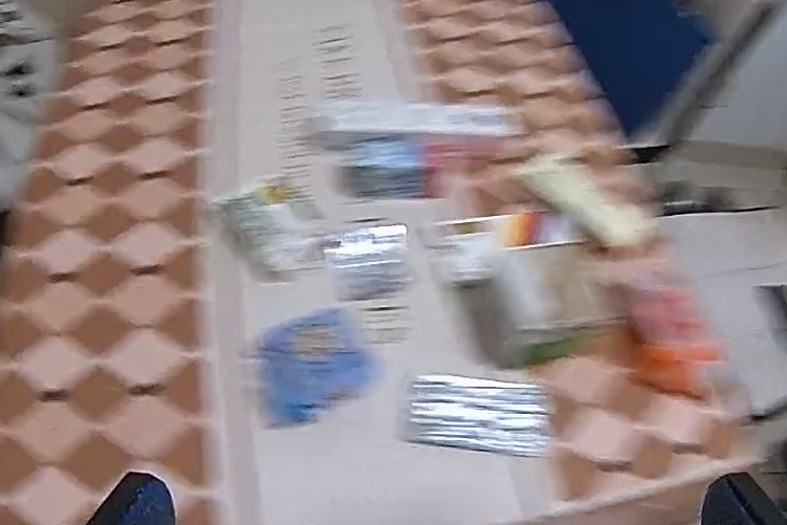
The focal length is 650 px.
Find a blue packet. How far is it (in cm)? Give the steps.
Location: (315, 365)
Endpoints: (256, 387), (369, 345)
Size in the image = √((369 - 256)² + (387 - 345)²) = 121 px
Real size ≈ 10.2 cm
Depth = focal length × real size / size in the image = 650 × 10.2 / 121 = 54.8 cm
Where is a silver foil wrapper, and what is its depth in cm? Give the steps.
Location: (477, 412)
Endpoints: (407, 406), (549, 423)
Size in the image = √((549 - 407)² + (423 - 406)²) = 143 px
Real size ≈ 11.9 cm
Depth = focal length × real size / size in the image = 650 × 11.9 / 143 = 54.1 cm
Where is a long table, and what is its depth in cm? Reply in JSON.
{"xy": [95, 228], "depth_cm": 57.4}
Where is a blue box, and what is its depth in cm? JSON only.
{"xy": [624, 29], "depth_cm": 117.1}
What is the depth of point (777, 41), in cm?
149.1
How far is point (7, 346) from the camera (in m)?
0.49
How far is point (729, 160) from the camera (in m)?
1.91
